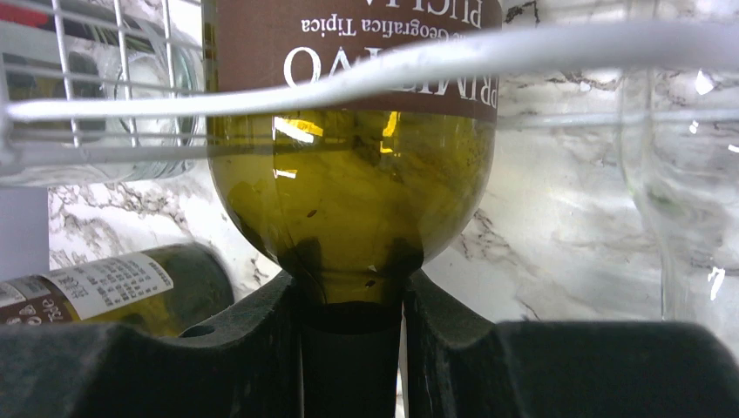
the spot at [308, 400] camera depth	110 millimeters
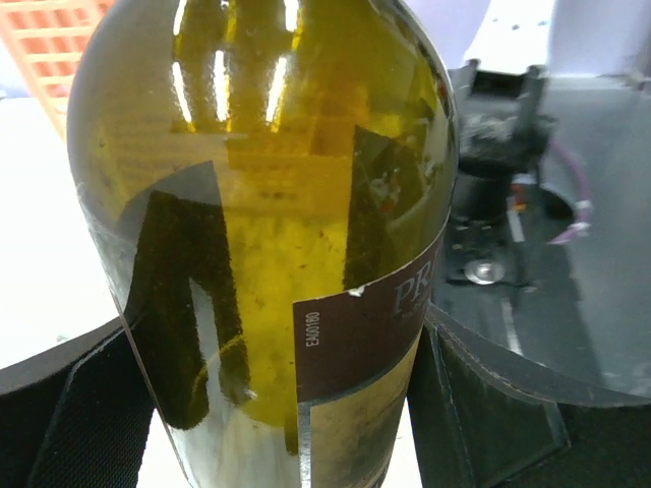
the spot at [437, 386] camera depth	103 millimeters
